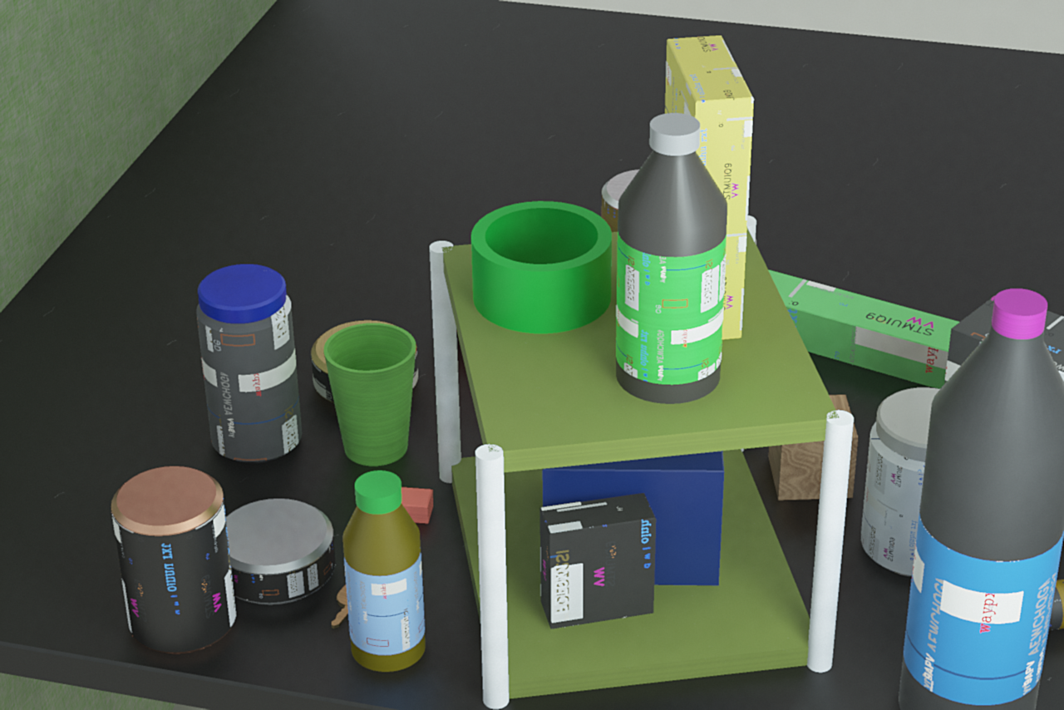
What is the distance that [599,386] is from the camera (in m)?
1.341

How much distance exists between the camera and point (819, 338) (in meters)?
1.728

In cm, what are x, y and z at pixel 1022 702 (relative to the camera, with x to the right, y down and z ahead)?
(31.2, 22.1, 133.6)

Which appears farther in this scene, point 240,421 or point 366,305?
point 366,305

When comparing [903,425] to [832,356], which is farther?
[832,356]

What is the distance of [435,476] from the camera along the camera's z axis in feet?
5.253

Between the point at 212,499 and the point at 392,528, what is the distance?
0.128 meters

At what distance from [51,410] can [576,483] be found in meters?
0.494

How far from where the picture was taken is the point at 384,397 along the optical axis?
157.3 centimetres

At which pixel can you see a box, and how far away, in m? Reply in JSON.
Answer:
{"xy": [597, 560], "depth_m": 1.402}

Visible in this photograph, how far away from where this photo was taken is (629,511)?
4.593ft

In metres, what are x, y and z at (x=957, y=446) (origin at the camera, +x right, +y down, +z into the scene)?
(0.250, 0.053, 1.234)

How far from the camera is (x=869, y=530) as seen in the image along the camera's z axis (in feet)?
4.912

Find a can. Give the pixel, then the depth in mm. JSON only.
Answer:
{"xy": [279, 550], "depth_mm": 1471}

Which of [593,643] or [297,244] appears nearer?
[593,643]

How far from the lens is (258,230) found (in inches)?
75.64

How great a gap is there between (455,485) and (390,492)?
215 mm

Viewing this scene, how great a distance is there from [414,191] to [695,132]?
76.4 cm

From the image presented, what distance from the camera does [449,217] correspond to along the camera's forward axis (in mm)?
1938
